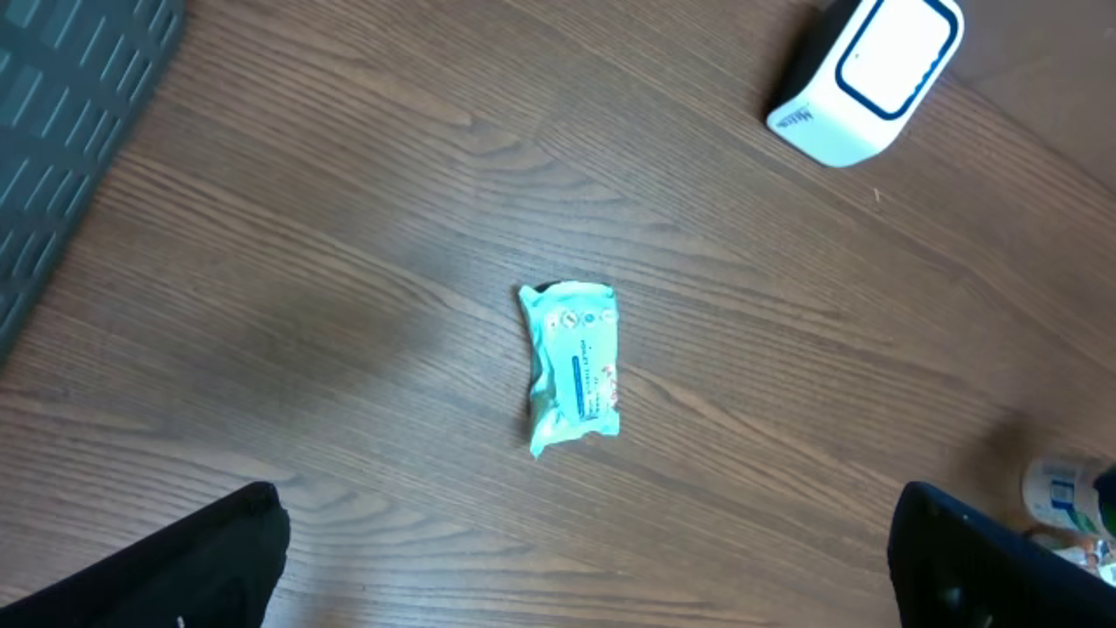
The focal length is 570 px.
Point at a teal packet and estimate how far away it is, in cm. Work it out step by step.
Pixel: (571, 313)
Edges: (567, 281), (578, 436)
Apparent span = √((578 - 567)² + (436 - 281)²) = 155 px
Physical span ≈ 11.6 cm
Distance = focal length · physical span / apparent span = 570 · 11.6 / 155 = 42.7 cm
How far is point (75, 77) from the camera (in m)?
0.260
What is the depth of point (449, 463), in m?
0.426
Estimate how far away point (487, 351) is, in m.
0.428
